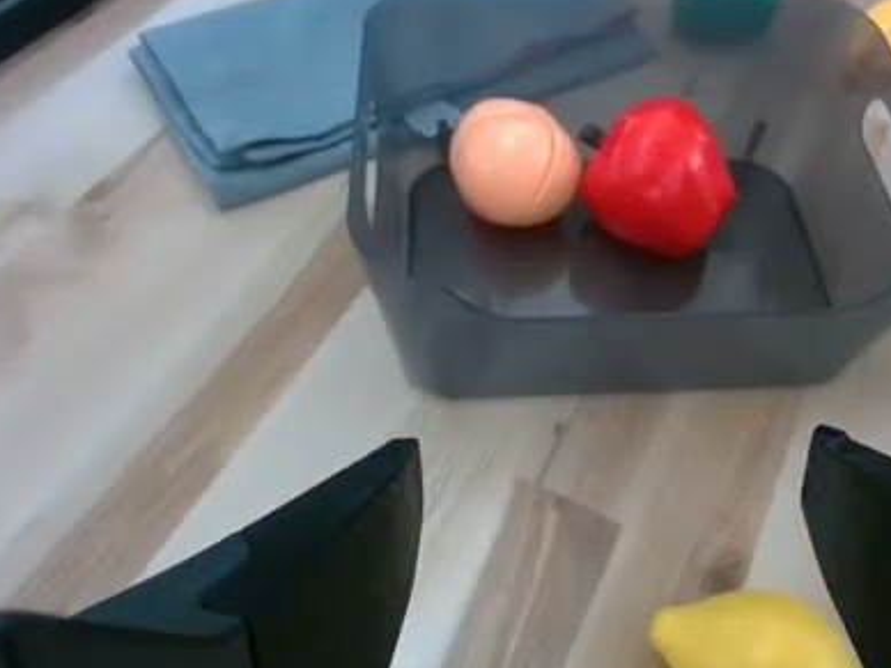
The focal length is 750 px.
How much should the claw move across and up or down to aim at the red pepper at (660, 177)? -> right: 3 cm; up: 2 cm
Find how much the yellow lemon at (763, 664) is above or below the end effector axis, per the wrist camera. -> down: 9 cm
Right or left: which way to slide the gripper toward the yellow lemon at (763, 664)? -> right
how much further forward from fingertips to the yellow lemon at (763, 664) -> roughly 6 cm
